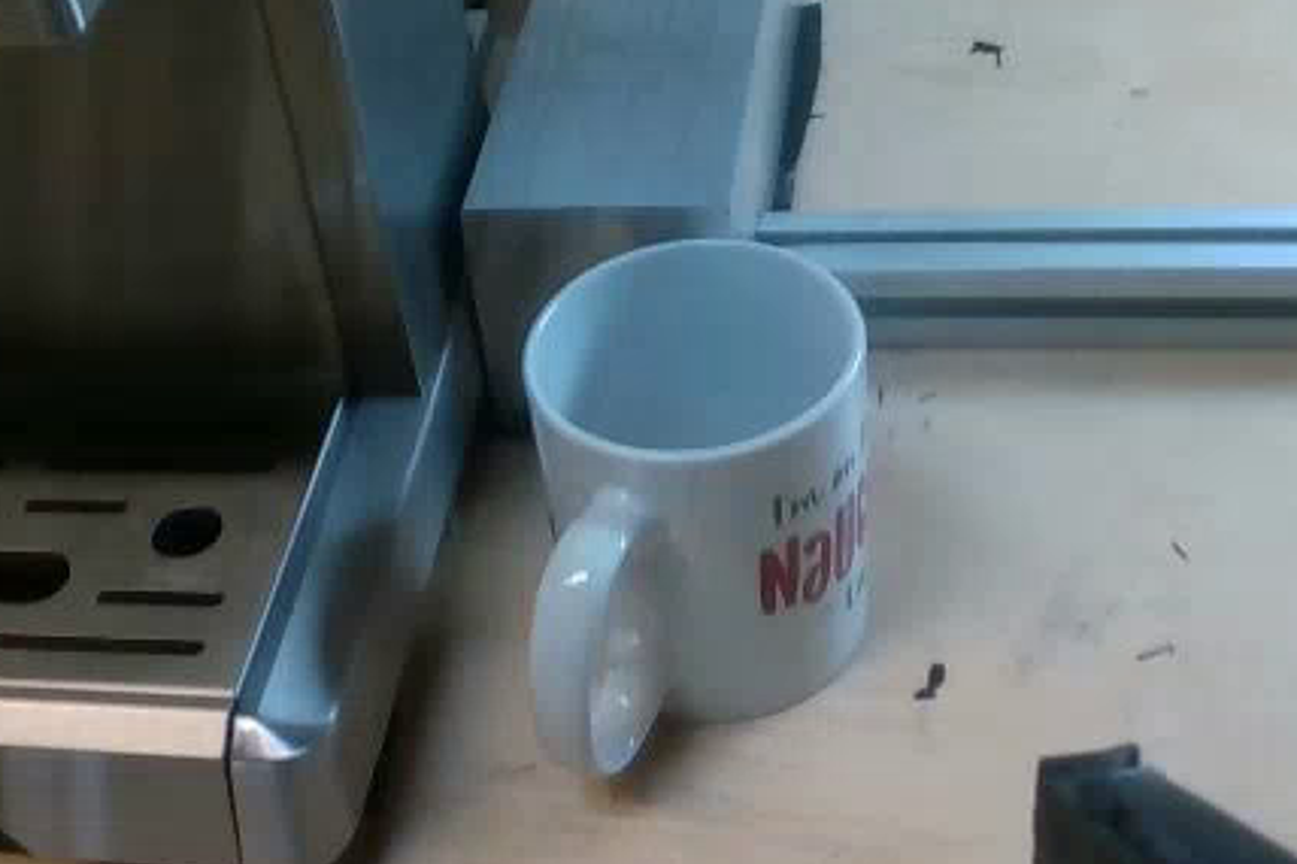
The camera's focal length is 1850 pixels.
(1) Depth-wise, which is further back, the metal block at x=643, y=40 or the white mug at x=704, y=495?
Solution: metal block
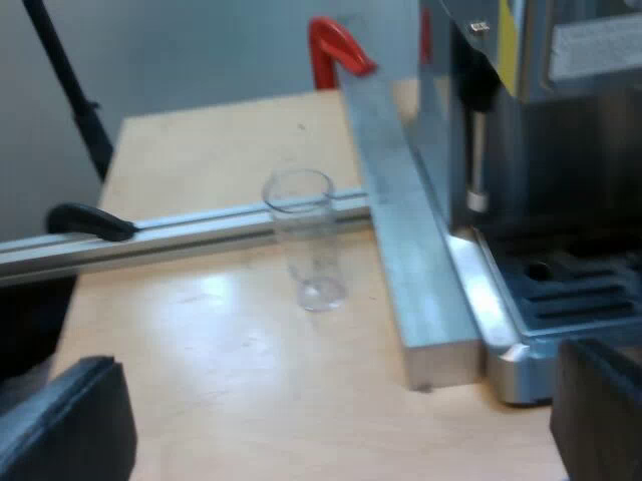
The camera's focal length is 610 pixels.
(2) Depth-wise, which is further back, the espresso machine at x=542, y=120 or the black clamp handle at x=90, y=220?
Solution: black clamp handle
